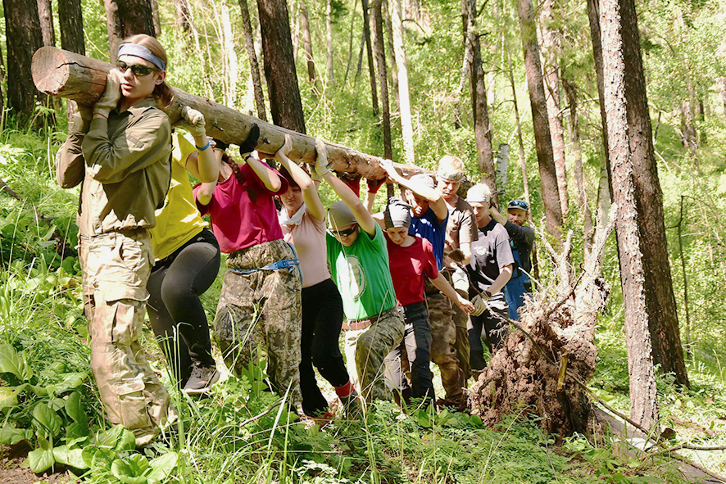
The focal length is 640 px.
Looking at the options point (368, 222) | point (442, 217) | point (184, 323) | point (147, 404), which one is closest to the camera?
point (147, 404)

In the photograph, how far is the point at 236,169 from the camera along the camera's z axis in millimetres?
4444

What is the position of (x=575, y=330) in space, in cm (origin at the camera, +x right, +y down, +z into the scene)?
(176, 73, 530)

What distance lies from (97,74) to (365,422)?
2.56 metres

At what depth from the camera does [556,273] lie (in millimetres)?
5579

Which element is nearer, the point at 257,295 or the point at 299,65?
the point at 257,295

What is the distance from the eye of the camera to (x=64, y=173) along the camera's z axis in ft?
11.0

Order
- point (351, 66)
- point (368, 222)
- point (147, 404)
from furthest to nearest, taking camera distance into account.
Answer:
1. point (351, 66)
2. point (368, 222)
3. point (147, 404)

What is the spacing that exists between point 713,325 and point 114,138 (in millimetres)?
15880

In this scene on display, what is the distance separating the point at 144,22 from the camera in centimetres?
641

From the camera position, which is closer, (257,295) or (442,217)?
(257,295)

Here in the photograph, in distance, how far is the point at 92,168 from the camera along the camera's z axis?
3162mm

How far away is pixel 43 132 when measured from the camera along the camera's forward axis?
29.2 ft

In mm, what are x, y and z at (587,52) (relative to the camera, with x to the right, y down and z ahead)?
(4728, -4012, 13358)

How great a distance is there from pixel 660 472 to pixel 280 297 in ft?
9.80

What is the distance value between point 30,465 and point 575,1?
41.3 ft

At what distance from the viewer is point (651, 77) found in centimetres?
2114

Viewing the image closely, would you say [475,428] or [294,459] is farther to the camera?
[475,428]

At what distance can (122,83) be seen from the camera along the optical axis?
3372 millimetres

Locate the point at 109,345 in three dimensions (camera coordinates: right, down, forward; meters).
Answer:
(-1.27, 0.52, 3.20)

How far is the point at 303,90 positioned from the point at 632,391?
1279 centimetres

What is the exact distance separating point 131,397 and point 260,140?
215 cm

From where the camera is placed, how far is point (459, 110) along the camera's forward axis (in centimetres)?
2294
